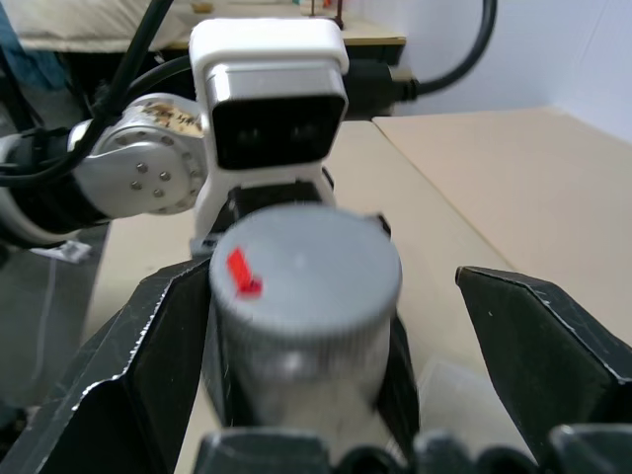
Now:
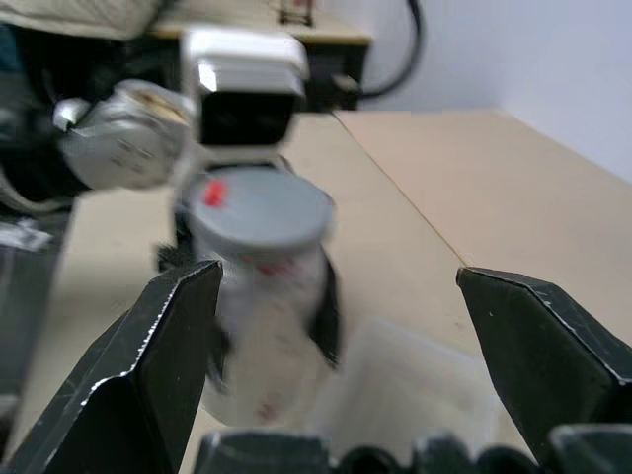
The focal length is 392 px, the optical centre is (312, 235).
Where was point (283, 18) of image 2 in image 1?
hidden
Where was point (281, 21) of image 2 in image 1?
hidden
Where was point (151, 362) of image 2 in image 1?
on the gripper
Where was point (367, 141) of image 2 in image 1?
[409, 148]
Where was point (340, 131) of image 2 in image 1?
[378, 138]
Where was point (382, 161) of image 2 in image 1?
[426, 169]
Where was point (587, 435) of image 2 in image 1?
on the gripper
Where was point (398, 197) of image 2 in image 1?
[446, 210]
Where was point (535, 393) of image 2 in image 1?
on the gripper
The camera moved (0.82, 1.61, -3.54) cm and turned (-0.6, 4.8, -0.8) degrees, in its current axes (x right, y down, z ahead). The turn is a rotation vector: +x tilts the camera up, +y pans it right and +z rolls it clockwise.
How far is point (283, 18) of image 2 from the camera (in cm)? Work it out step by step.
Match in image 1: hidden, so can't triangulate
Depth by eye ≈ 120.4 cm
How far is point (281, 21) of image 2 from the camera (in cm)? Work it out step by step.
Match in image 1: hidden, so can't triangulate
Depth by eye ≈ 117.9 cm
